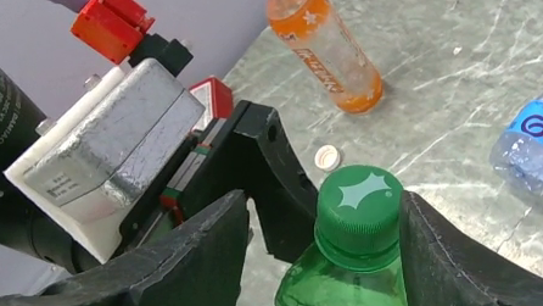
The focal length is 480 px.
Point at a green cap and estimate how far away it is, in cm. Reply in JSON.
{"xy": [357, 222], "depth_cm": 15.3}
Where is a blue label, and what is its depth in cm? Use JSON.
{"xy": [538, 121], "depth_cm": 41.1}
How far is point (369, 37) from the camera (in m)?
0.65
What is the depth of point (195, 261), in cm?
9.7
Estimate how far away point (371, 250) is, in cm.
15.9
